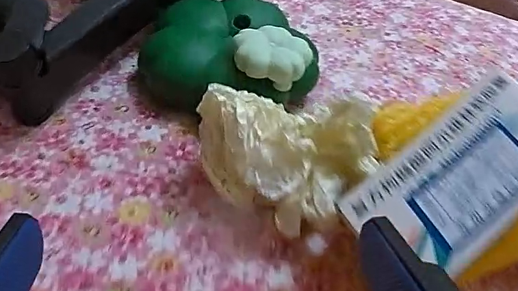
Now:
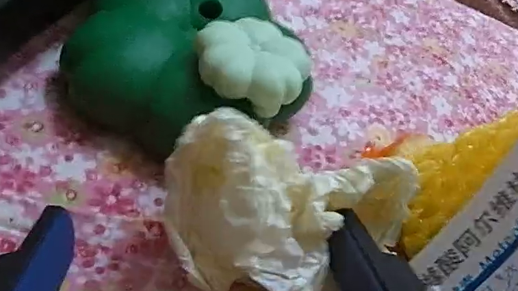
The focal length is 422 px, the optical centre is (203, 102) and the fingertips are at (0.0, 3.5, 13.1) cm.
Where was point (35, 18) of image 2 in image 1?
[119, 34]
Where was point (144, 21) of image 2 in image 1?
[195, 32]
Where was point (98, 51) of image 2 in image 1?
[165, 54]
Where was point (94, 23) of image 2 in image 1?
[160, 36]
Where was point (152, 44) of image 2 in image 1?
[201, 48]
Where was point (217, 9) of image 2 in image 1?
[246, 21]
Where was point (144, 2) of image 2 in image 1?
[194, 19]
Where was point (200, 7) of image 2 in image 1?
[234, 20]
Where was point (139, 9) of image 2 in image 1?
[191, 24]
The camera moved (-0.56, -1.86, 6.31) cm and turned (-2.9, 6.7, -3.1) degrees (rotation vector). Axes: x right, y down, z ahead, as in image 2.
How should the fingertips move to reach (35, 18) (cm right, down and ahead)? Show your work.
In image 1: (119, 34)
Lens distortion: too large to triangulate
Depth by eye ≈ 13.8 cm
Right of the camera ≈ -5.9 cm
Down from the camera ≈ -2.9 cm
From the fingertips = (right, down, depth) - fingertips = (-5.9, -2.9, 13.8) - (0.0, 3.5, 13.1) = (-5.9, -6.4, 0.7) cm
Would closing now pinch that exact spot? no
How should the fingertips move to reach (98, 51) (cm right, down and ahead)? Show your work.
In image 1: (165, 54)
Lens distortion: small
Without the rotation = (165, 54) rotated by (2.9, -6.7, 3.1) degrees = (117, 28)
Disparity in y = 28 - 51 = -23 px
Pixels from centre = 28 - 102 = -74 px
Depth = (focal length · move down - pixels from centre · move ahead) / disparity = (422 · (-1.86) - (-74) · 6.31) / (-23) = (-784.92 - (-466.94)) / (-23) = -317.98 / (-23) = 13.8 cm
Right of the camera = (x - centre x) · depth / focal length = (98 - 203) · 13.8 / 422 = -3.4 cm
Down from the camera = (y - centre y) · depth / focal length = (51 - 102) · 13.8 / 422 = -1.7 cm
From the fingertips = (right, down, depth) - fingertips = (-3.4, -1.7, 13.8) - (0.0, 3.5, 13.1) = (-3.4, -5.2, 0.7) cm
Would closing now pinch that exact spot? no
